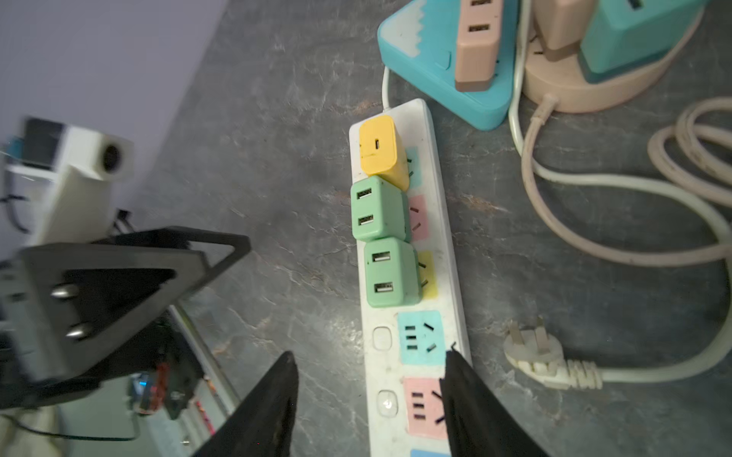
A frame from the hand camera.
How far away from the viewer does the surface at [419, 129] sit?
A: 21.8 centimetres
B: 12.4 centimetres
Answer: A: 21.8 centimetres
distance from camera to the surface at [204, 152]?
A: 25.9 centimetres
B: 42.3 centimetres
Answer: B: 42.3 centimetres
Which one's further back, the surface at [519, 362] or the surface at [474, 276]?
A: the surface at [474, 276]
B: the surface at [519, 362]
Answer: A: the surface at [474, 276]
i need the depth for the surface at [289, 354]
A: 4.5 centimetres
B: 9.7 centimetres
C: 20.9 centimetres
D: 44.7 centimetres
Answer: B: 9.7 centimetres
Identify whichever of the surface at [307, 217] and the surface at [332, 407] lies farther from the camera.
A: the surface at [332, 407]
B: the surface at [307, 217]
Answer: B: the surface at [307, 217]
